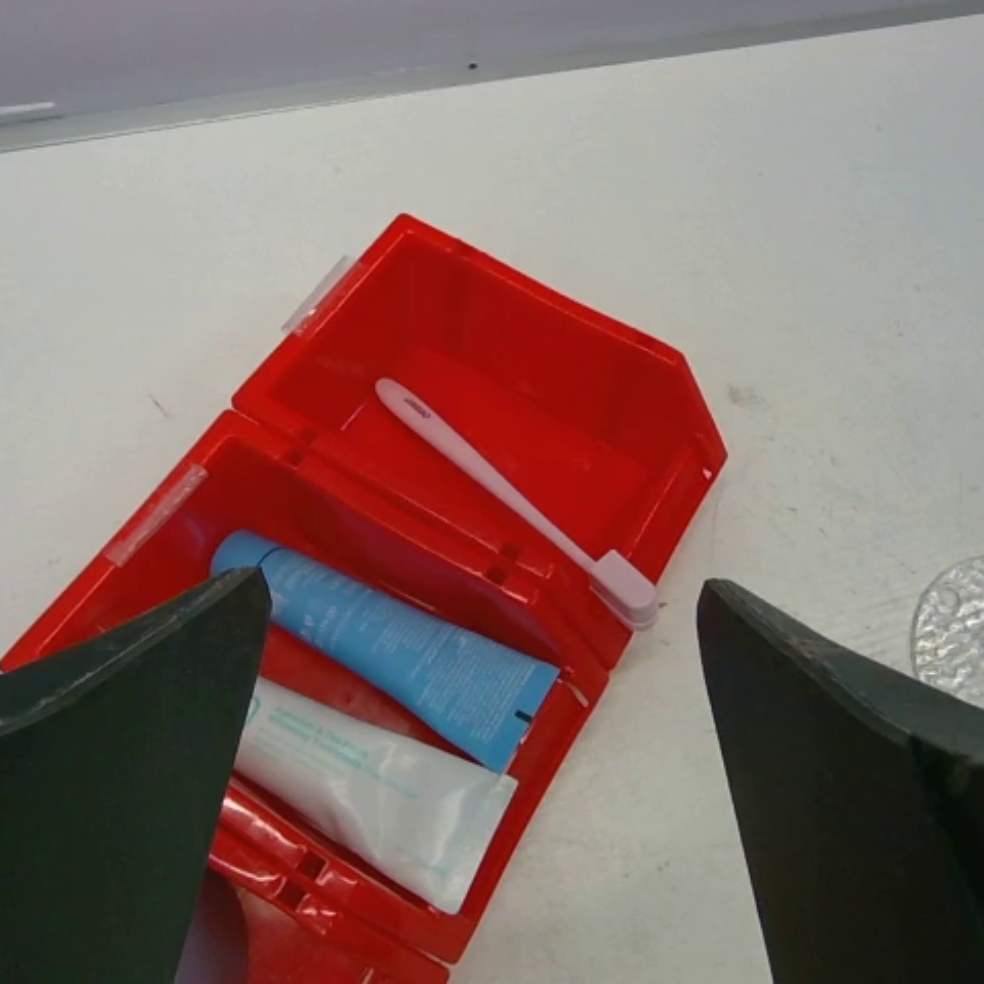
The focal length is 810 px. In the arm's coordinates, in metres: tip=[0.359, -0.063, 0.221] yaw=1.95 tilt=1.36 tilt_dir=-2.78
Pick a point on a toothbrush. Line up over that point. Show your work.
Toothbrush: pixel (622, 585)
Spot straight below the gripper: (457, 749)
Gap right in the picture ≈ 0.057 m
Gap up in the picture ≈ 0.054 m
Picture right, in the arm's axes = (cos(yaw), sin(yaw)) = (cos(1.95), sin(1.95)) = (-0.370, 0.929)
Picture up, in the arm's axes = (-sin(yaw), cos(yaw)) = (-0.929, -0.370)
Move = gap right × picture right + gap up × picture up = 0.057 × (-0.370, 0.929) + 0.054 × (-0.929, -0.370) = (-0.071, 0.033) m
Target = tip + move = (0.359, -0.063) + (-0.071, 0.033) = (0.288, -0.030) m
Length of the move = √((-0.071)² + 0.033²) = 0.078 m
Lined up before moving (within 0.02 m)? 0.078 ≥ 0.02, so no
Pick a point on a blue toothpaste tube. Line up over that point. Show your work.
Blue toothpaste tube: pixel (466, 685)
Spot straight below the gripper: (457, 749)
Gap right in the picture ≈ 0.003 m
Gap up in the picture ≈ 0.024 m
Picture right, in the arm's axes = (cos(yaw), sin(yaw)) = (cos(1.95), sin(1.95)) = (-0.370, 0.929)
Picture up, in the arm's axes = (-sin(yaw), cos(yaw)) = (-0.929, -0.370)
Move = gap right × picture right + gap up × picture up = 0.003 × (-0.370, 0.929) + 0.024 × (-0.929, -0.370) = (-0.023, -0.006) m
Target = tip + move = (0.359, -0.063) + (-0.023, -0.006) = (0.336, -0.069) m
Length of the move = √((-0.023)² + (-0.006)²) = 0.024 m
Lined up before moving (within 0.02 m)? 0.024 ≥ 0.02, so no
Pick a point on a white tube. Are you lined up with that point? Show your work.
White tube: pixel (398, 800)
Spot straight below the gripper: (457, 749)
Gap right in the picture ≈ -0.020 m
Gap up in the picture ≈ -0.018 m
Picture right, in the arm's axes = (cos(yaw), sin(yaw)) = (cos(1.95), sin(1.95)) = (-0.370, 0.929)
Picture up, in the arm's axes = (-sin(yaw), cos(yaw)) = (-0.929, -0.370)
Move = gap right × picture right + gap up × picture up = -0.020 × (-0.370, 0.929) + (-0.018) × (-0.929, -0.370) = (0.024, -0.012) m
Target = tip + move = (0.359, -0.063) + (0.024, -0.012) = (0.383, -0.075) m
Length of the move = √(0.024² + (-0.012)²) = 0.027 m
Lined up (within 0.02 m)? 0.027 ≥ 0.02, so no
